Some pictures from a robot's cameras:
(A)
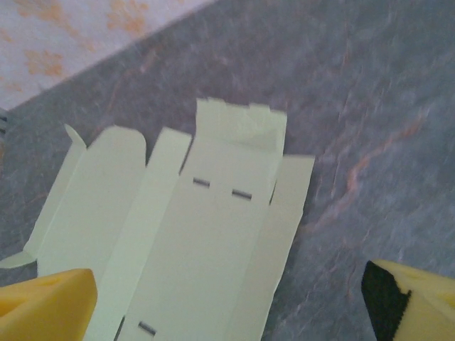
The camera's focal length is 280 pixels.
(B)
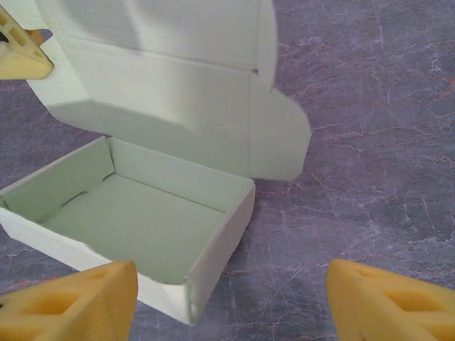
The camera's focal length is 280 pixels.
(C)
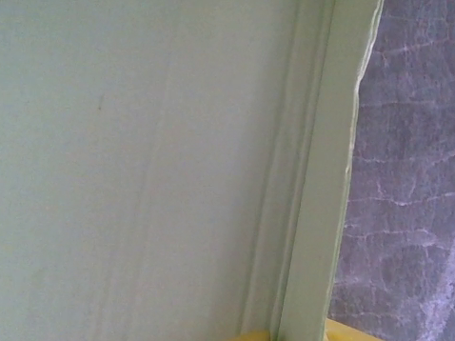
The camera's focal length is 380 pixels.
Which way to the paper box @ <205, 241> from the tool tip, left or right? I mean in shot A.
left
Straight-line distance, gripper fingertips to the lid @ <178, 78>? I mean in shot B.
118 millimeters
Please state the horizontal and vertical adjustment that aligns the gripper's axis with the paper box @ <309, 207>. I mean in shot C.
6 millimeters to the right / 27 millimeters up
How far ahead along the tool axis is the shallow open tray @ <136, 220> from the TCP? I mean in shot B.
125 millimeters
